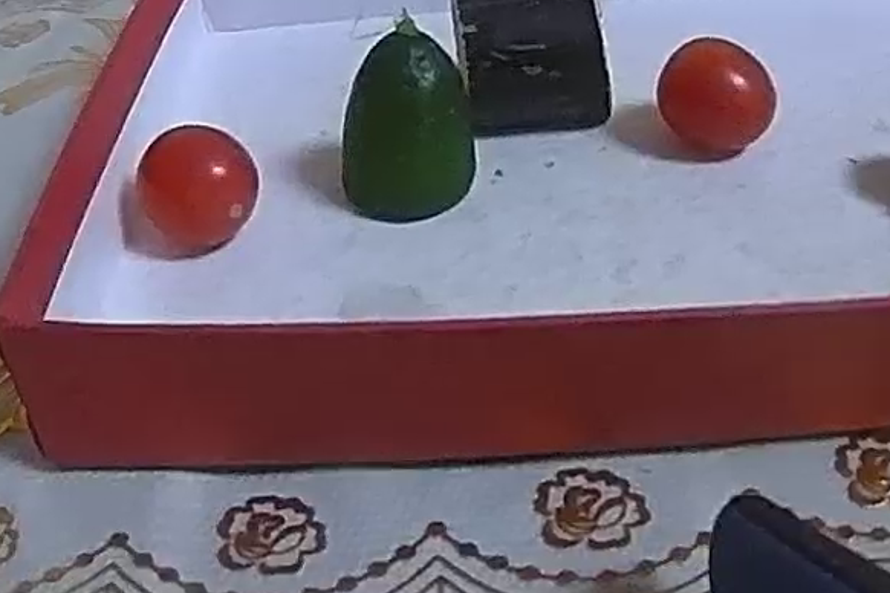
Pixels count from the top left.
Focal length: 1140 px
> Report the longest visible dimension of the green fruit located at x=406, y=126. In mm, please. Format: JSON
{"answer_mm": 43}
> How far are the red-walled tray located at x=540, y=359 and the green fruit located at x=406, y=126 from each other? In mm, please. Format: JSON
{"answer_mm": 81}
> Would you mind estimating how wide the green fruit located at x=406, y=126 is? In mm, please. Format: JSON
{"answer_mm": 27}
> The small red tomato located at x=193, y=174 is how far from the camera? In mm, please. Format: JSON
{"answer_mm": 238}
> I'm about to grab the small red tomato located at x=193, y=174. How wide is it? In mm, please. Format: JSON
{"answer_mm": 25}
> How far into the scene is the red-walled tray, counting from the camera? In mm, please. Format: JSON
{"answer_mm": 172}
